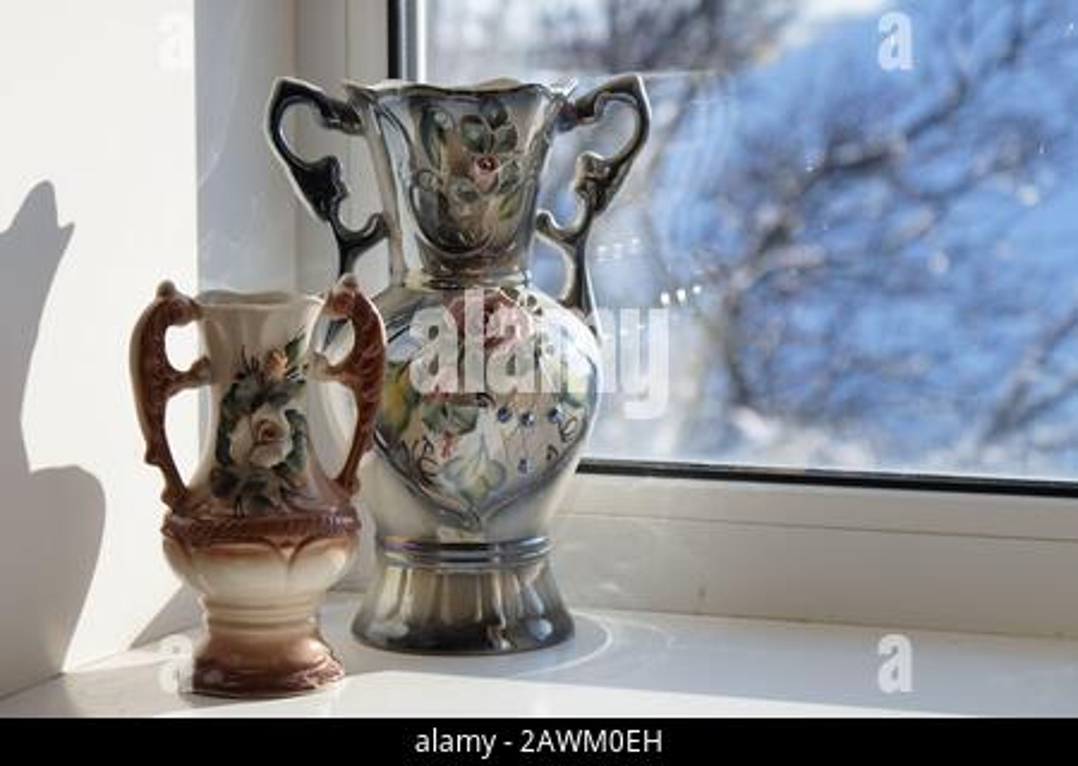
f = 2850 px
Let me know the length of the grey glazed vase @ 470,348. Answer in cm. around 25.8 cm
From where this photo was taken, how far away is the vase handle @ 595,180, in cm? around 134.6 cm
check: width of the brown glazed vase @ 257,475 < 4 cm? no
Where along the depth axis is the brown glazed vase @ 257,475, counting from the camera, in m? around 1.243 m
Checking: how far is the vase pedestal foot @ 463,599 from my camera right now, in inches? around 51.9 in
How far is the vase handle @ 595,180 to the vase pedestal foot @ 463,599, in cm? around 20.7 cm
